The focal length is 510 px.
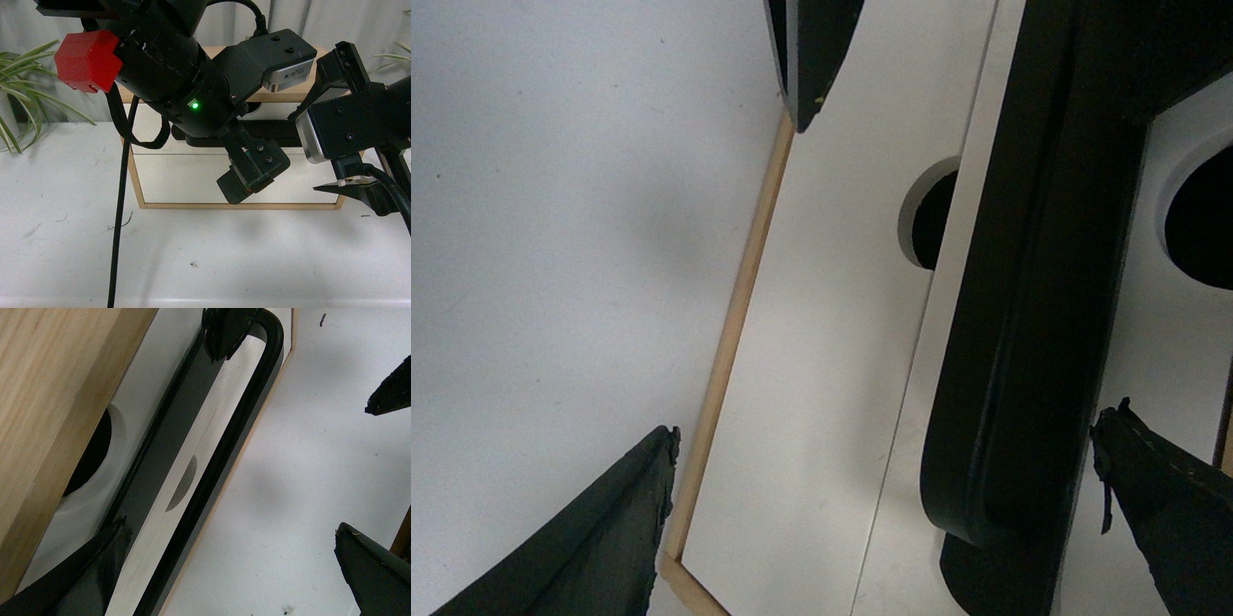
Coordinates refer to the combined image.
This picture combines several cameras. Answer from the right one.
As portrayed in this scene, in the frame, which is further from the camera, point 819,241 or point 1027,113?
point 819,241

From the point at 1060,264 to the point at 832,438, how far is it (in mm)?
96

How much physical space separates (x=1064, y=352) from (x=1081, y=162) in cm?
4.3

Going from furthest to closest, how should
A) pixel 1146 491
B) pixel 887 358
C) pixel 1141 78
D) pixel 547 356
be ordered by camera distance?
pixel 547 356 → pixel 887 358 → pixel 1141 78 → pixel 1146 491

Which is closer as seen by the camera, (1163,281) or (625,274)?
(1163,281)

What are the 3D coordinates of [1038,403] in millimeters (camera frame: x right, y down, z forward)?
(47, 20, 111)

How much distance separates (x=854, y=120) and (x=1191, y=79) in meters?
0.131

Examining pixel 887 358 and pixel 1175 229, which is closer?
pixel 1175 229

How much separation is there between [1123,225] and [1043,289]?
0.030 meters

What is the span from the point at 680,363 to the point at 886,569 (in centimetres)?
13.3

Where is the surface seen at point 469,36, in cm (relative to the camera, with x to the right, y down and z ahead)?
(-12.3, -9.7, 17.7)

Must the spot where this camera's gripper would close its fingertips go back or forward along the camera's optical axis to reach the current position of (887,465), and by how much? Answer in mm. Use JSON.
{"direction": "forward", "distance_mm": 55}

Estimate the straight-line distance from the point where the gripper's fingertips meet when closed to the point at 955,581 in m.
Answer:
0.057

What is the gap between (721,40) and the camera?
0.237m

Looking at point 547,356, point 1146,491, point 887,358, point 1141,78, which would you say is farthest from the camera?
point 547,356

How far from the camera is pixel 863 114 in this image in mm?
208

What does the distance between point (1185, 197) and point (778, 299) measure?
149mm

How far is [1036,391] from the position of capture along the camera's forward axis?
11.1 centimetres

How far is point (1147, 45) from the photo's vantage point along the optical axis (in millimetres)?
108

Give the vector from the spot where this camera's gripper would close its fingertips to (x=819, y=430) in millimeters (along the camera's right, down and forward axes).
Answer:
(-9, 19, 81)

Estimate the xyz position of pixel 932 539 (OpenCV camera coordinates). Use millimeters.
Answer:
(30, 61, 138)

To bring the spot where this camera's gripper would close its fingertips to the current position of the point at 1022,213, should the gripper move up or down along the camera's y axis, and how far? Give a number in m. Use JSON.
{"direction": "up", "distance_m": 0.044}

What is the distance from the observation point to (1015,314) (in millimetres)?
107

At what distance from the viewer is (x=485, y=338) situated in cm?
18.5

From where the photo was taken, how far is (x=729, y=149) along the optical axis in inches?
9.63

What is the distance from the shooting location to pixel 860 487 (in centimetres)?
16.2

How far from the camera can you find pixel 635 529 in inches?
3.27
